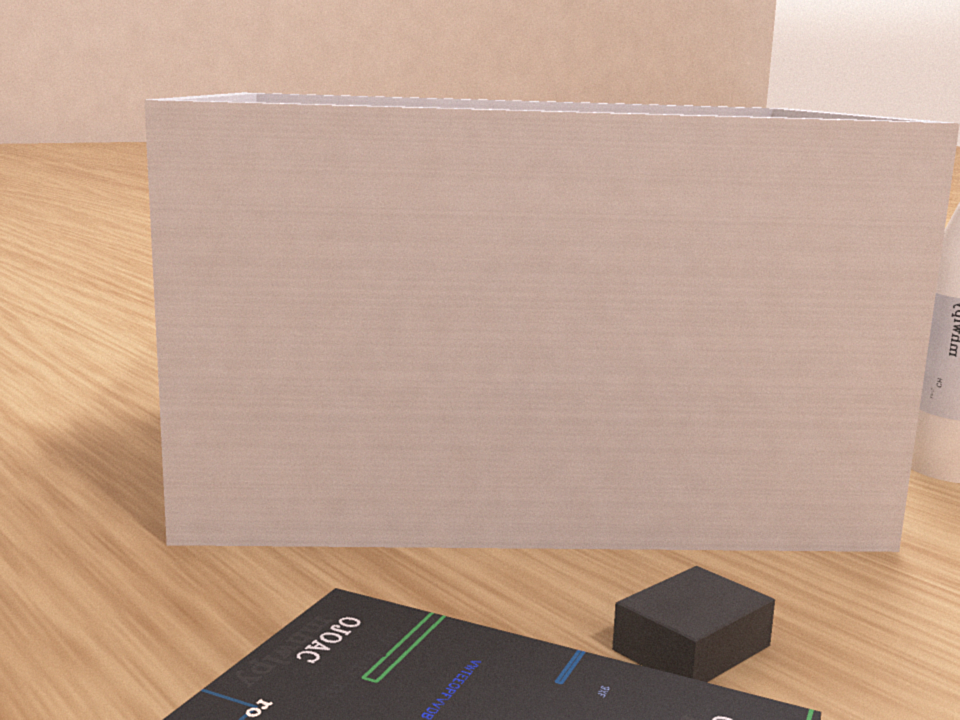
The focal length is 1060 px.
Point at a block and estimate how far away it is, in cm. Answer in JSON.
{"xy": [693, 624], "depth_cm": 42.7}
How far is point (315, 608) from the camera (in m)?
0.428
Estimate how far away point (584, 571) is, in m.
0.524
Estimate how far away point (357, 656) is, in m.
0.393
